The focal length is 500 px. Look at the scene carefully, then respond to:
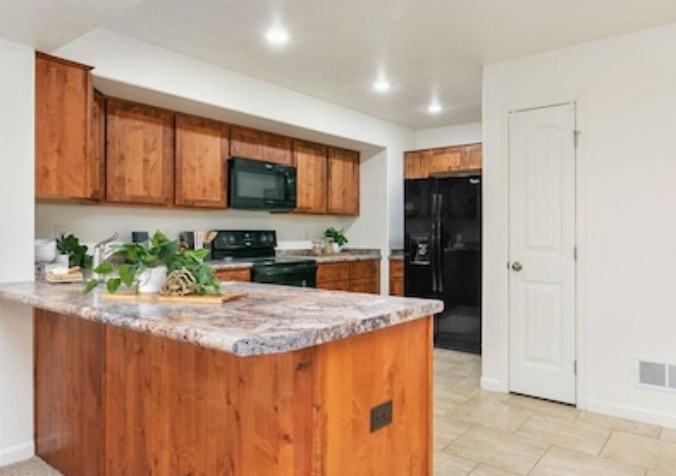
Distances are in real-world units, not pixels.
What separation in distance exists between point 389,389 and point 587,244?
2.28 m

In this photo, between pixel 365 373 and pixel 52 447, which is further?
pixel 52 447

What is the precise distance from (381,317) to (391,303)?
268mm

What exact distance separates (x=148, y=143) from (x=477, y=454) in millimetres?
3133

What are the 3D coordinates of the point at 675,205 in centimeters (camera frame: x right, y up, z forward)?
(204, 19, 295)

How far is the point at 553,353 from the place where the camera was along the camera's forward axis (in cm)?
340

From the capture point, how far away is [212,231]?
469cm

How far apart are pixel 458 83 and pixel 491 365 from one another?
90.8 inches

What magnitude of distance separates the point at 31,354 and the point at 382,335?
213 cm

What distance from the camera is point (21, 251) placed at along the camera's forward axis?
8.82 feet

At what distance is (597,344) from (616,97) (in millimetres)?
1604

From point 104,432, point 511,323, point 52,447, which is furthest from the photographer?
point 511,323

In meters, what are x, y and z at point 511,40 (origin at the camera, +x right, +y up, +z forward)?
(1.13, 1.27, 3.28)

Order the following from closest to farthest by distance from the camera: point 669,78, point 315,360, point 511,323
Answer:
point 315,360, point 669,78, point 511,323

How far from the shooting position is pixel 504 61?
3653 mm

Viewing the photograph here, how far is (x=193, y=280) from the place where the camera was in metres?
1.98

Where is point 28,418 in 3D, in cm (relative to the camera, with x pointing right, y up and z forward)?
(-164, -97, 268)

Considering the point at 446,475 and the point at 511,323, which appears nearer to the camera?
the point at 446,475

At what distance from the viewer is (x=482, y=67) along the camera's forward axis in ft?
12.4

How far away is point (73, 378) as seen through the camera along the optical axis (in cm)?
233

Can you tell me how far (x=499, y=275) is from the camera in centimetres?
366

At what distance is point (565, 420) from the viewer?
305 centimetres
